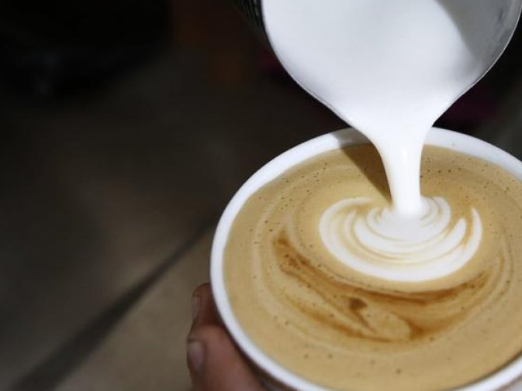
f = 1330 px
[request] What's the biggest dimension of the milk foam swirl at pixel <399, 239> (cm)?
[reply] approx. 4.7cm
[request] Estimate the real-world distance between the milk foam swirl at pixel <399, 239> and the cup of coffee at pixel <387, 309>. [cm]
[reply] approx. 2.9cm
